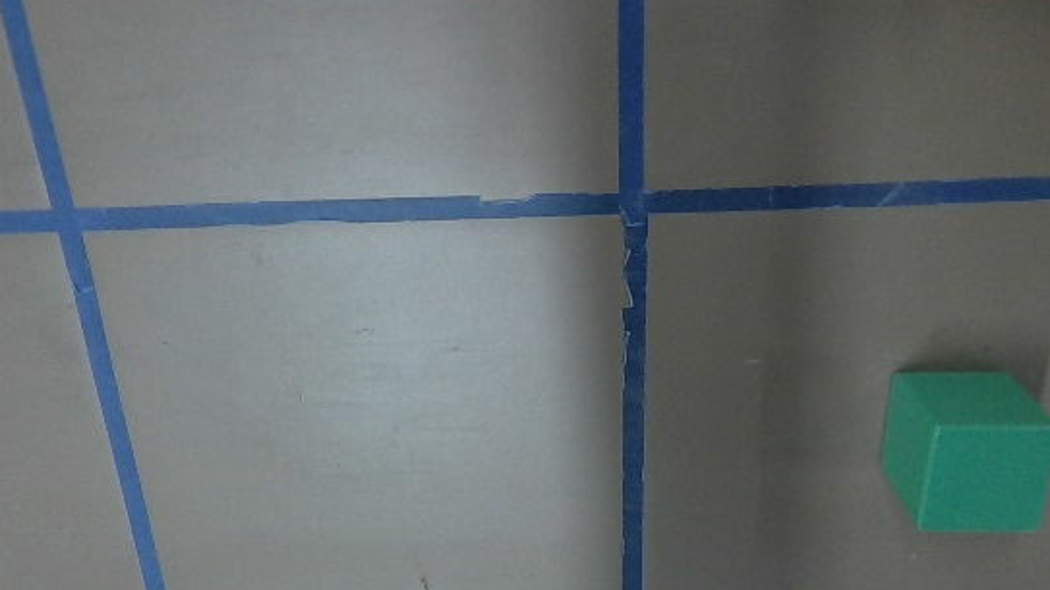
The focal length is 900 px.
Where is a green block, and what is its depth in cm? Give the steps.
Location: (967, 459)
Opposite edges: (968, 530), (972, 373)
Size in the image = √((972 − 968)² + (530 − 373)²) = 157 px
Actual size ≈ 6.6 cm
Depth = focal length × actual size ÷ size in the image = 900 × 6.6 ÷ 157 = 37.8 cm
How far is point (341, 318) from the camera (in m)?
0.394
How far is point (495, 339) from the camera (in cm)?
39.5
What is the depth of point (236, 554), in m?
0.447
